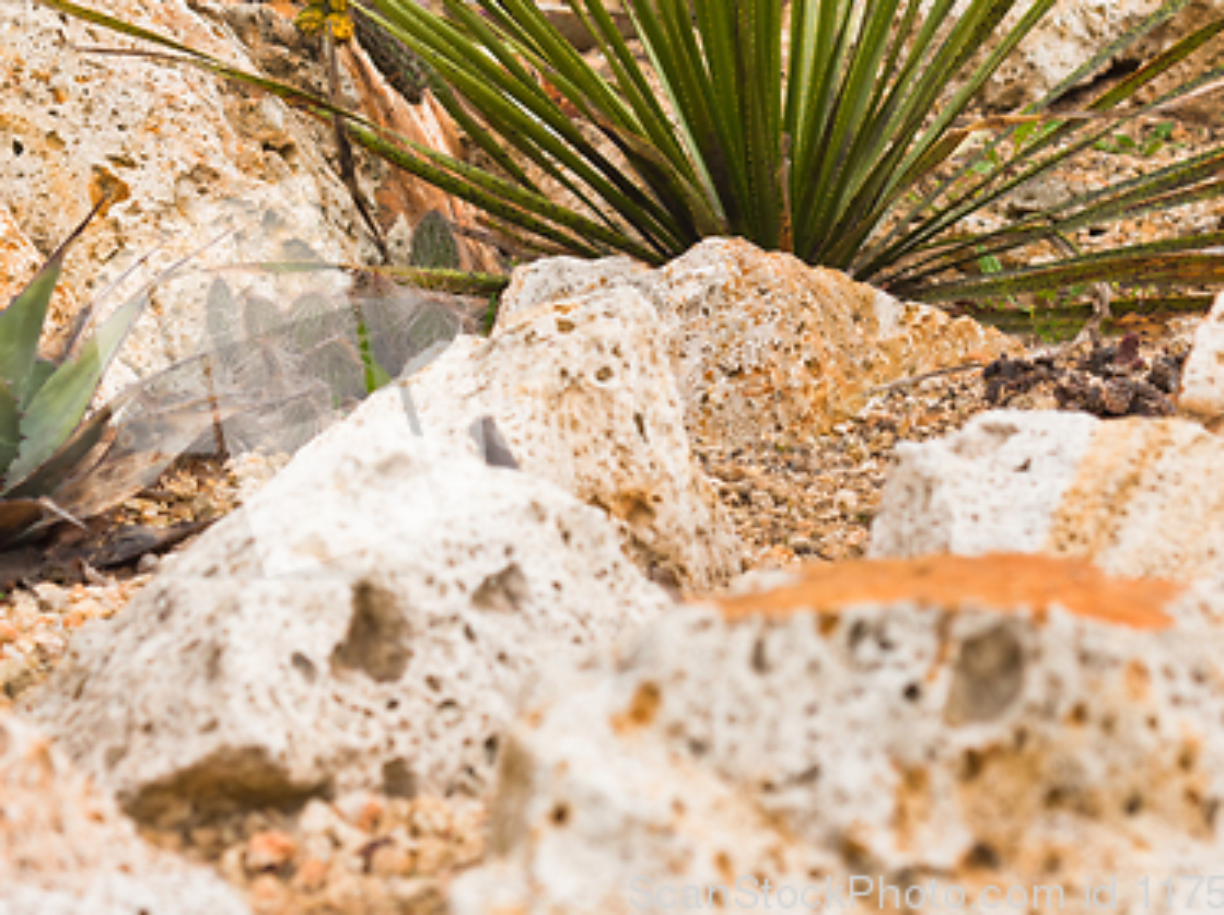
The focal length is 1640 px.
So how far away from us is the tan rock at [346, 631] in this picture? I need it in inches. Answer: about 29.1 in
